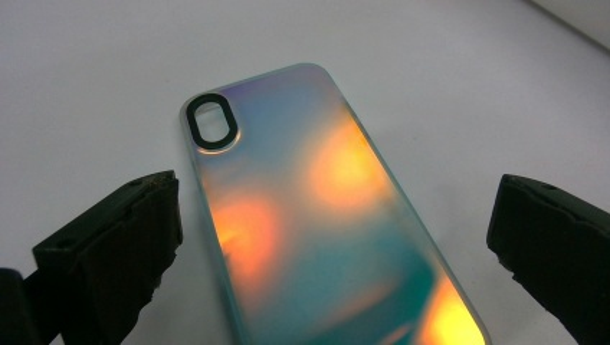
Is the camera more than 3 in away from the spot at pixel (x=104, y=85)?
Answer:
yep
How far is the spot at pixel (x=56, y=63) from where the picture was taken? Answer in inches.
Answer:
6.6 in
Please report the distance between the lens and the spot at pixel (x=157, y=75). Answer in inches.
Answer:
6.5 in
